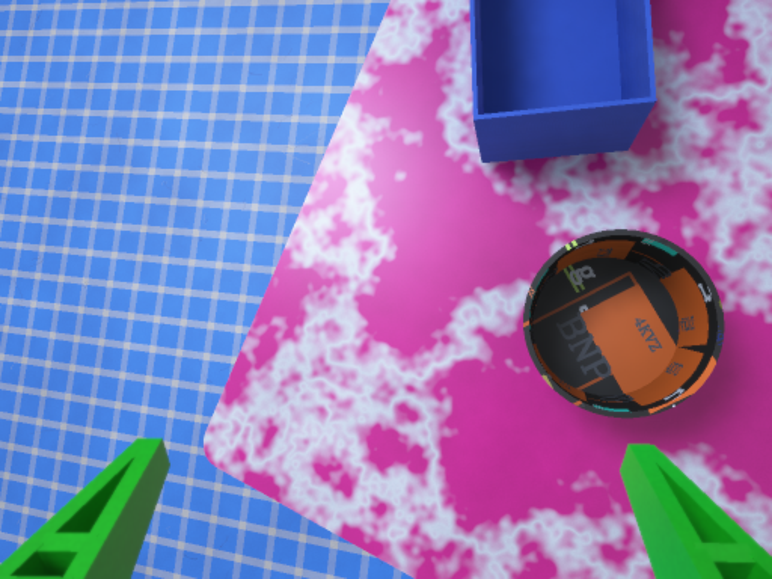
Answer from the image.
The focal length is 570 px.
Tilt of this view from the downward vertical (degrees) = 14
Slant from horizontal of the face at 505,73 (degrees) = 0
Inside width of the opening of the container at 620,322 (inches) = 3.2
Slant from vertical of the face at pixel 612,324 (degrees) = 90
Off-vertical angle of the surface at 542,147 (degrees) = 0
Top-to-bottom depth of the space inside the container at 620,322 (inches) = 2.0
